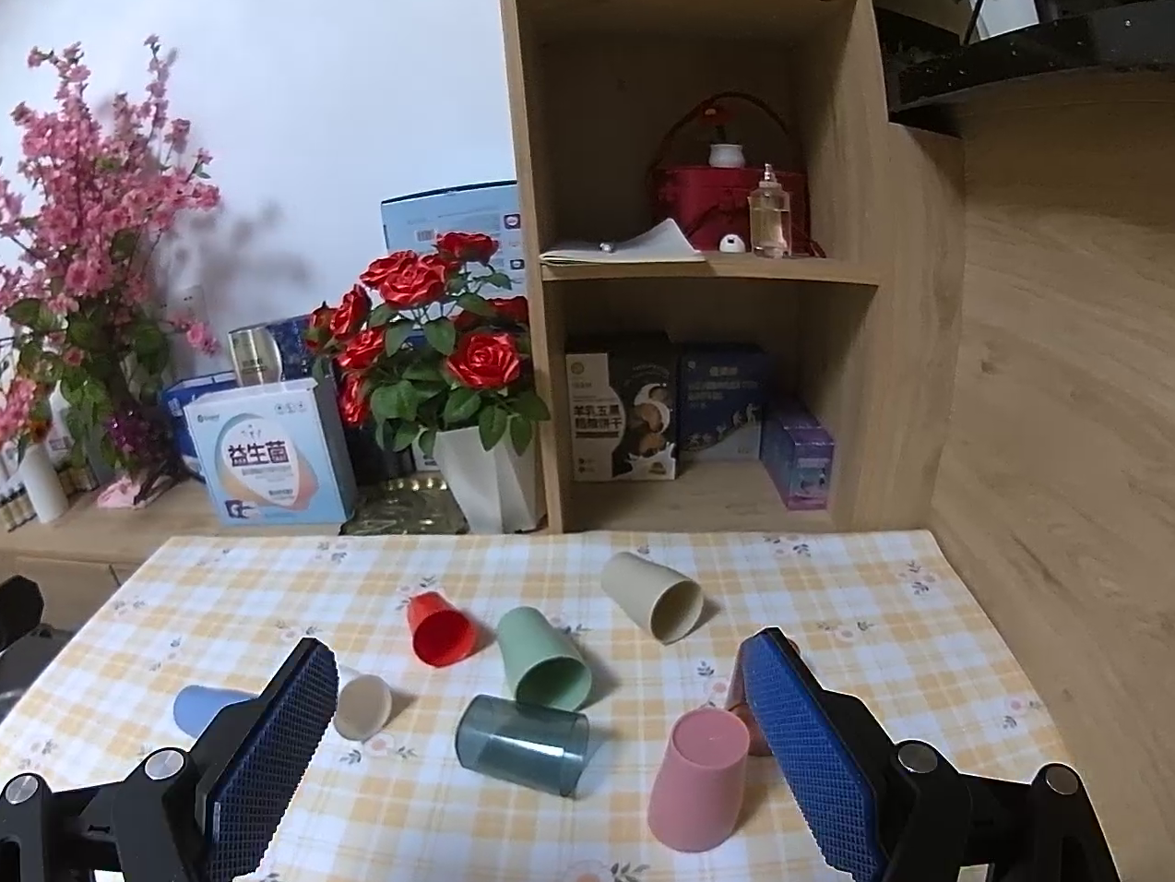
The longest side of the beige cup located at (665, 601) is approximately 4.4 inches.
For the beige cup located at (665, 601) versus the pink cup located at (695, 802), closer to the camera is the pink cup.
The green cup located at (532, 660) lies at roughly 18.1 inches from the camera.
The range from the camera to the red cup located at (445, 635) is 22.2 inches.
